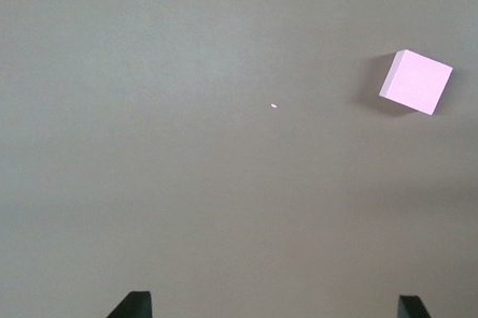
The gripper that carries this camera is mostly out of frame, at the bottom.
- How far off are the gripper fingertips from the pink cube?
(A) 38.3 centimetres
(B) 68.4 centimetres
- (A) 38.3 centimetres
